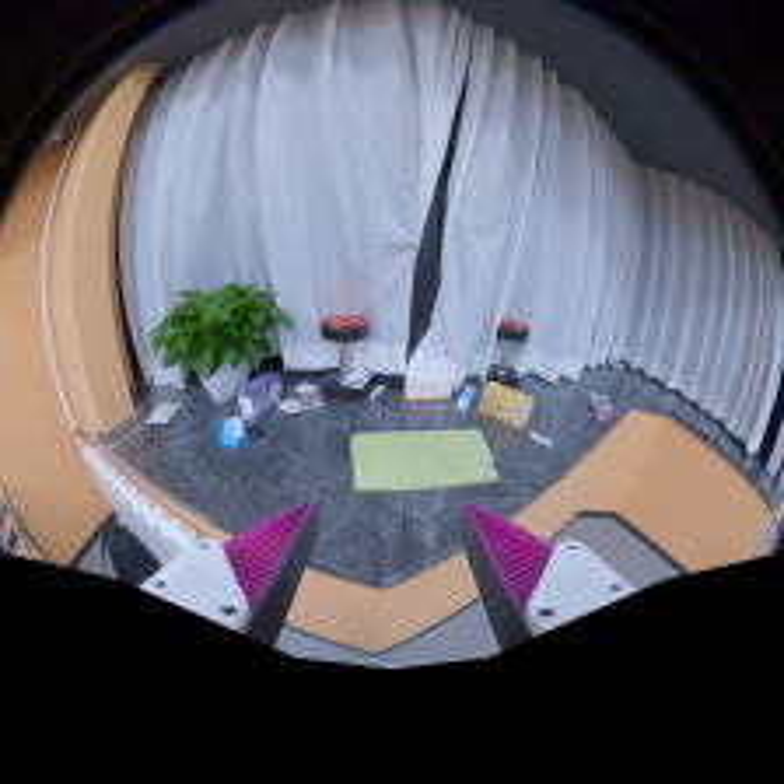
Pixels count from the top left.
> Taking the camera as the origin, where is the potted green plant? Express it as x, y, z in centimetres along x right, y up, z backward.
-49.8, 16.6, -78.8
